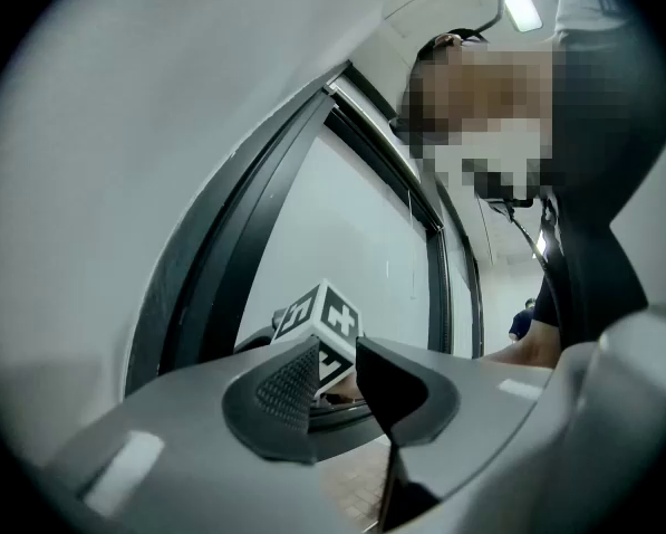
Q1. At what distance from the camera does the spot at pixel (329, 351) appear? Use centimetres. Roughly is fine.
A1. Approximately 13 centimetres

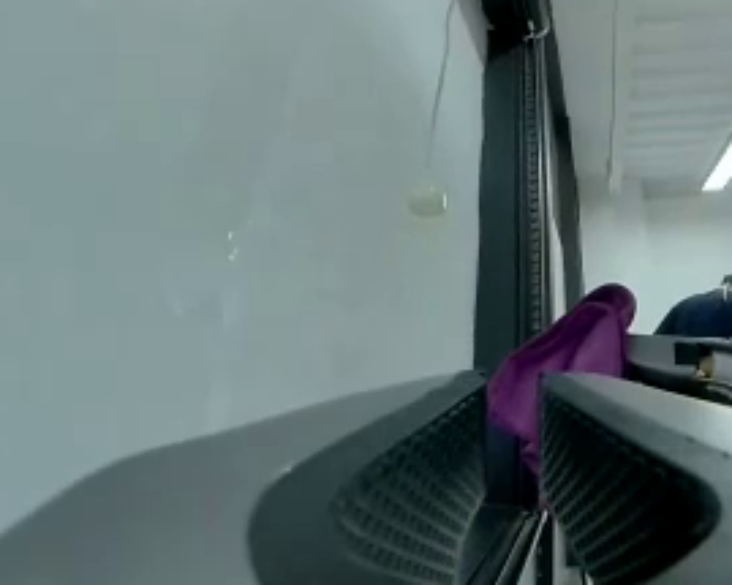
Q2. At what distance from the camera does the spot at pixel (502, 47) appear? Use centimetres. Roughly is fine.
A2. Approximately 60 centimetres

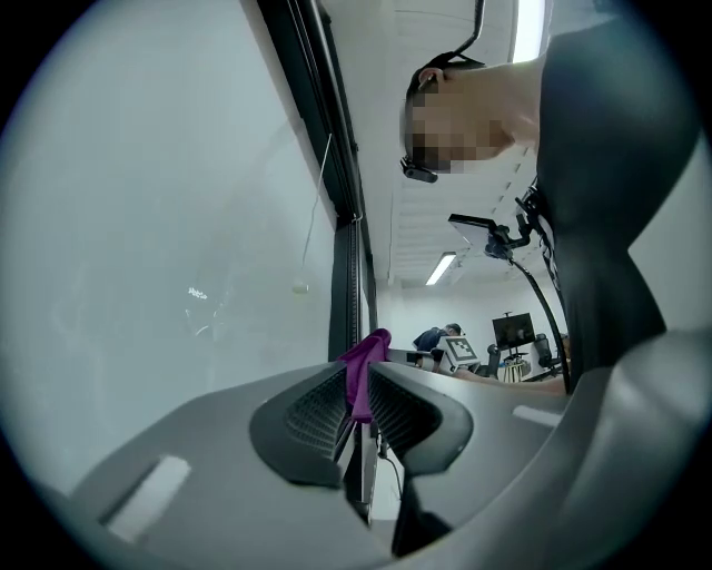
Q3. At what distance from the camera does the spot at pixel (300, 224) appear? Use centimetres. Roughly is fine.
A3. Approximately 38 centimetres

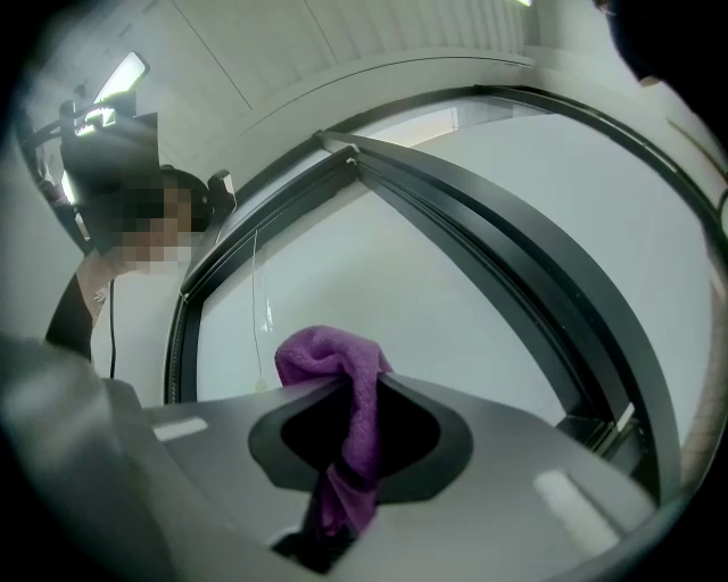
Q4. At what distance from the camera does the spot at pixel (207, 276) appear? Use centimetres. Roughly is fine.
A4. Approximately 52 centimetres

